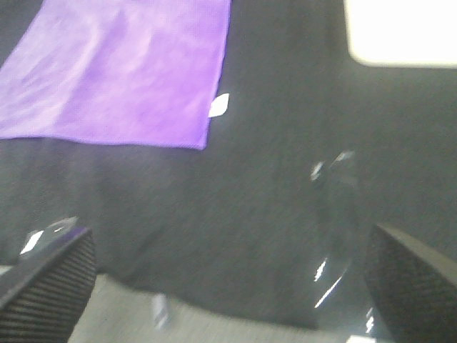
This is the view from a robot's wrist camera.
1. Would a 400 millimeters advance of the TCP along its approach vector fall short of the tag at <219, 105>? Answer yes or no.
No
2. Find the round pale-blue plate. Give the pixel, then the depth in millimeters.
Not in frame
